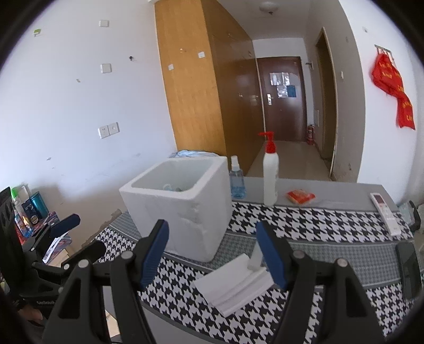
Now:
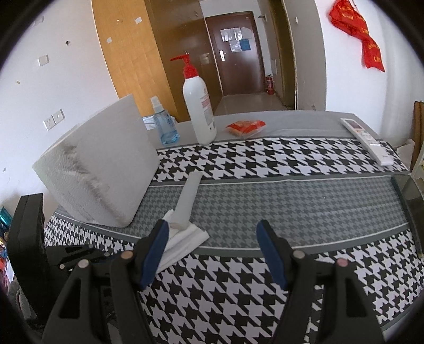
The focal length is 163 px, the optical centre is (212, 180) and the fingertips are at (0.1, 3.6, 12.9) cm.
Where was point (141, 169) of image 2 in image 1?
[224, 219]
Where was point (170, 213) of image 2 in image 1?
[245, 258]
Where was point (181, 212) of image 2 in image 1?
[255, 259]
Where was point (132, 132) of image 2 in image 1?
[225, 191]
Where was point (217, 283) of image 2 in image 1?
[274, 317]
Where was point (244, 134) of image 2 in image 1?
[299, 204]
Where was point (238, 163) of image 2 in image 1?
[294, 227]
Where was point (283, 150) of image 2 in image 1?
[324, 220]
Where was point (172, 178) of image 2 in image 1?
[244, 231]
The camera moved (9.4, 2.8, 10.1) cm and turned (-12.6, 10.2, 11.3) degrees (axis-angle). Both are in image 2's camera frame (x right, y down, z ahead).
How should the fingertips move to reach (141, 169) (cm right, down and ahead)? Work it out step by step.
Same point in image 1: (224, 219)
Lens distortion: too large to triangulate
Estimated depth: about 26.0 cm
Right of the camera: about -12.1 cm
Down from the camera: about -1.9 cm
Offset = (right, down, depth) - fingertips = (-12.1, -1.9, 26.0) - (0.1, 3.6, 12.9) = (-12.2, -5.5, 13.1) cm
Between the fingers? no
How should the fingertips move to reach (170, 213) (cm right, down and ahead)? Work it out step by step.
Same point in image 1: (245, 258)
Lens distortion: too large to triangulate
Estimated depth: about 22.0 cm
Right of the camera: about -5.9 cm
Down from the camera: about 4.7 cm
Offset = (right, down, depth) - fingertips = (-5.9, 4.7, 22.0) - (0.1, 3.6, 12.9) = (-6.0, 1.1, 9.1) cm
Between the fingers? no
